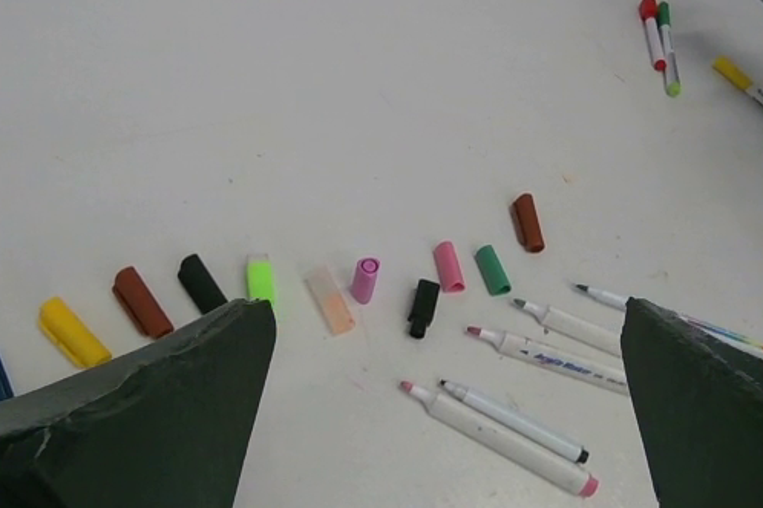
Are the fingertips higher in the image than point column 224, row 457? Yes
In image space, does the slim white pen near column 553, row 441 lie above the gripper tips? No
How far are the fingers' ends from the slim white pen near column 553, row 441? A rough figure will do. Roughly 19 centimeters
